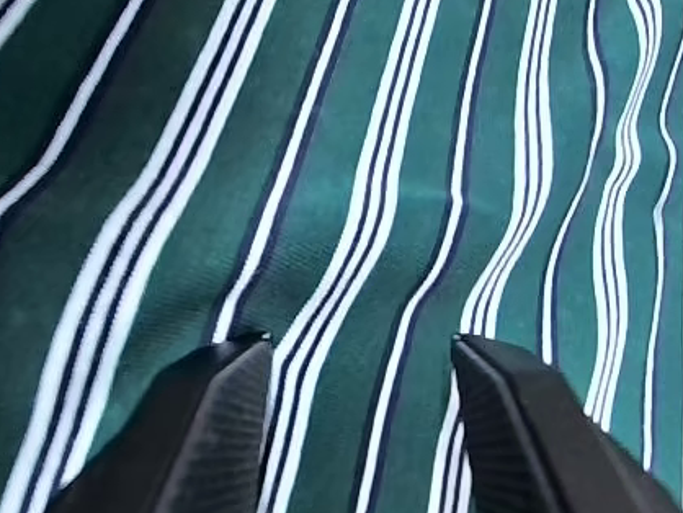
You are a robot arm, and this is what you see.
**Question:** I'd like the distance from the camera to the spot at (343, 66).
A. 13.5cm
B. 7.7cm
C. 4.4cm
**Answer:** A.

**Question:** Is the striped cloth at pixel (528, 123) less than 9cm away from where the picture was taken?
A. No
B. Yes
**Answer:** A.

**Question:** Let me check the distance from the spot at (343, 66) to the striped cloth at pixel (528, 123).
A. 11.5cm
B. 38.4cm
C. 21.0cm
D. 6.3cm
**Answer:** D.

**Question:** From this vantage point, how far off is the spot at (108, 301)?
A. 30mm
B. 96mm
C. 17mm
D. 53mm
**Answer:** B.

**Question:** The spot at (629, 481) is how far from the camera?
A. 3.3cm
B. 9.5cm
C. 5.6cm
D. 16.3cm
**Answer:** C.

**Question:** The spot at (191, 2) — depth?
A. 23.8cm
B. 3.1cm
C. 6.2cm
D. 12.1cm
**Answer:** D.

